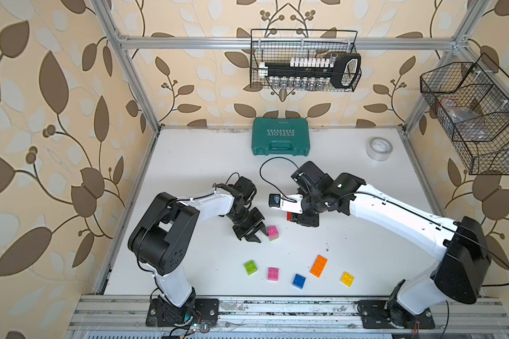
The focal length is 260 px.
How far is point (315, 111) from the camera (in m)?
1.195
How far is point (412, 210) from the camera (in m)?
0.494
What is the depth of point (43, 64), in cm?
64.8
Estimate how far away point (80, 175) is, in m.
0.782
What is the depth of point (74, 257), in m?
0.761
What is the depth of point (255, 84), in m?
1.140
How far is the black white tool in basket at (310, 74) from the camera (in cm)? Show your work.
Endpoints: (309, 57), (310, 90)
Real size ≈ 11.2 cm
Size in pixels = √((310 - 309)² + (90 - 57)²) = 33 px
Depth = focal length × real size / size in pixels = 260 × 11.2 / 33 = 88.2 cm
